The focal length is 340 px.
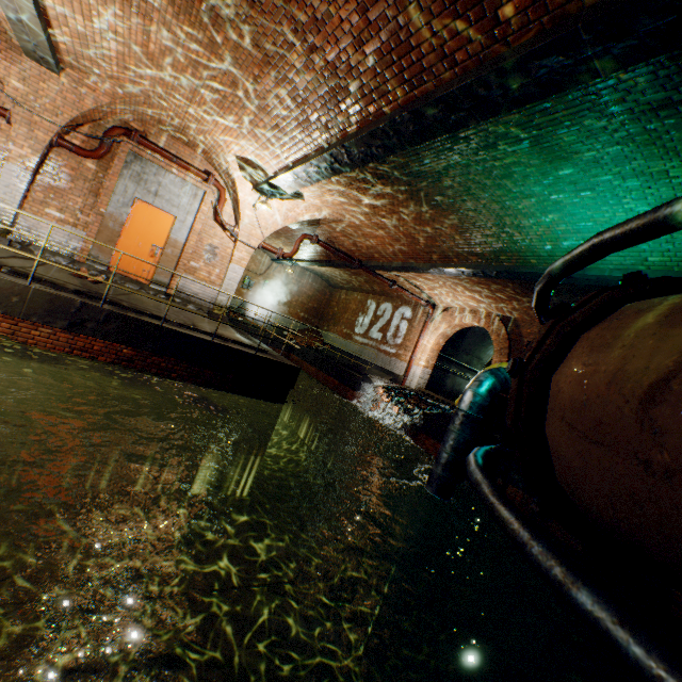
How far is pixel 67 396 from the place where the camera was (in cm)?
758

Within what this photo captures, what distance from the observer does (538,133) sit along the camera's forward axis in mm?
4305

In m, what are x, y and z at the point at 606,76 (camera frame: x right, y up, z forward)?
(2.34, 2.33, 3.00)

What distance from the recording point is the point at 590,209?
5.57 m

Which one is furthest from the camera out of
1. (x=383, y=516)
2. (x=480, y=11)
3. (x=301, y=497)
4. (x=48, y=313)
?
(x=301, y=497)

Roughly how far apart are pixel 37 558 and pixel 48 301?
514cm

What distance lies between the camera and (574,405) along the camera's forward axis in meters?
1.17

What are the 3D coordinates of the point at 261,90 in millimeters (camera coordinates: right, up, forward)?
(-1344, 4249, 5773)

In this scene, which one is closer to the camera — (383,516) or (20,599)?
(20,599)

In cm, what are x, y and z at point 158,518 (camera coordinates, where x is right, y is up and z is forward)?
(-463, -450, 864)

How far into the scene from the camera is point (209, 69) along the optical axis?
5879 mm

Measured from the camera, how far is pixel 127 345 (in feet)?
26.0

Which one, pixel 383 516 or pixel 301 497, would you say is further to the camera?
pixel 301 497

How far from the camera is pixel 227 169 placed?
9.46m

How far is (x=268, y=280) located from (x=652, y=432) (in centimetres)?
2216

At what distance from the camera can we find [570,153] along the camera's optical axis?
4.58 m

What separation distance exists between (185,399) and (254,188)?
6.09 m

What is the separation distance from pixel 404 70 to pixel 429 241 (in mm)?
5531

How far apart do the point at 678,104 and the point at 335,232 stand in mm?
9691

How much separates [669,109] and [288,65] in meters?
4.66

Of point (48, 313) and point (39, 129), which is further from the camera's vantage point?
point (39, 129)

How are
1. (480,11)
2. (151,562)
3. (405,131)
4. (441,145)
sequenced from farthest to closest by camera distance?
(151,562), (441,145), (405,131), (480,11)

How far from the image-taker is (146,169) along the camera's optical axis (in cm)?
921
